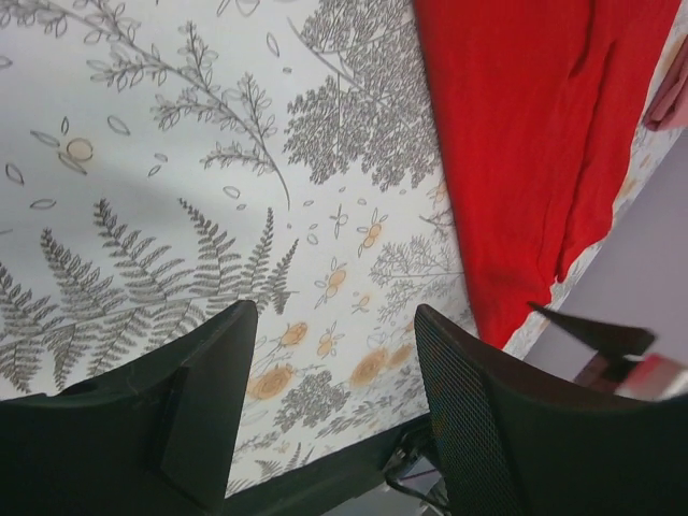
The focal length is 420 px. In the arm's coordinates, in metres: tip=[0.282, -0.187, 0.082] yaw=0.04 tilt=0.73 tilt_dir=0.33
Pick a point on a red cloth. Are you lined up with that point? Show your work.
Red cloth: at (539, 83)
Where the gripper would land if it went straight down: (235, 229)
Error right in the image ~ 0.219 m
Error up in the image ~ 0.026 m
Image right, in the arm's axes = (cos(yaw), sin(yaw)) = (cos(0.04), sin(0.04)) = (0.999, 0.040)
Image up, in the arm's axes = (-sin(yaw), cos(yaw)) = (-0.040, 0.999)
Move = error right * image right + error up * image up = 0.219 * (0.999, 0.040) + 0.026 * (-0.040, 0.999) = (0.218, 0.035) m
Goal = tip + move = (0.282, -0.187) + (0.218, 0.035) = (0.500, -0.152) m
Distance to move = sqrt(0.218**2 + 0.035**2) = 0.221 m
Lined up (within 0.02 m)? 0.221 >= 0.02, so no
